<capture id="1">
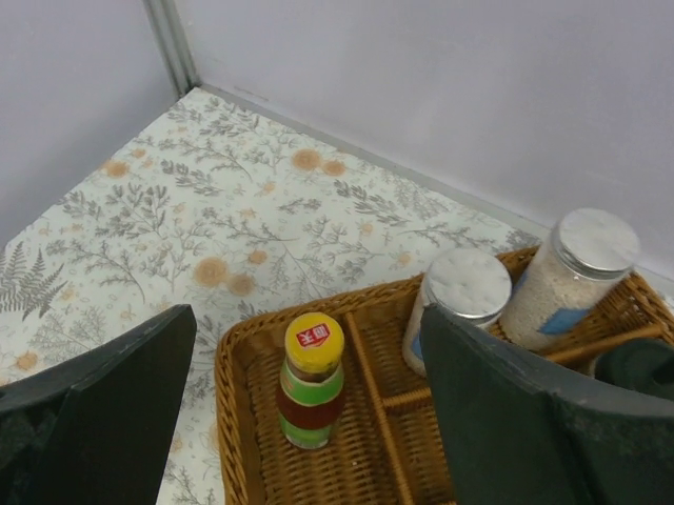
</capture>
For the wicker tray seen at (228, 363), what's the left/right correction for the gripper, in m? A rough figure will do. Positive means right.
-0.07
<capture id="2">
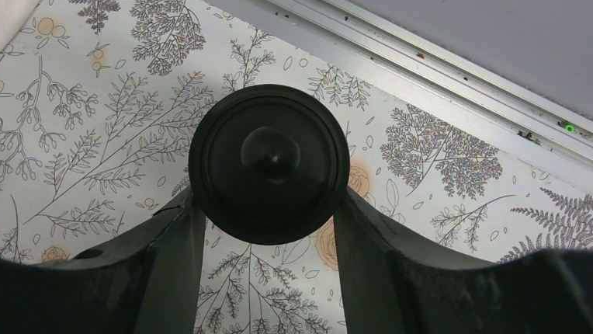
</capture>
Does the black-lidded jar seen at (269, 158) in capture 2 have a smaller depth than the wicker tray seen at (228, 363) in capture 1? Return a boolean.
true
